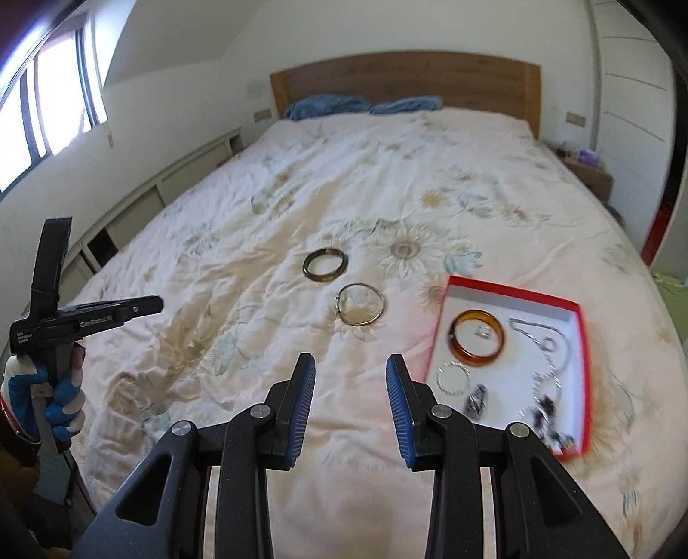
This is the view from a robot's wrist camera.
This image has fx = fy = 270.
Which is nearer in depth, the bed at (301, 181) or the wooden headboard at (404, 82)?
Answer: The bed, by the look of it.
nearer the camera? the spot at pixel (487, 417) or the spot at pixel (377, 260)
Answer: Going with the spot at pixel (487, 417).
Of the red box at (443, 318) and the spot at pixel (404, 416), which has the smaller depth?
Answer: The spot at pixel (404, 416) is in front.
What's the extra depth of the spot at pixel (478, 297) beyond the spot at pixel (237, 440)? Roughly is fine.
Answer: Close to 11 inches.
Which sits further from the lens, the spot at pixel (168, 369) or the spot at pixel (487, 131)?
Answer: The spot at pixel (487, 131), it's more distant.
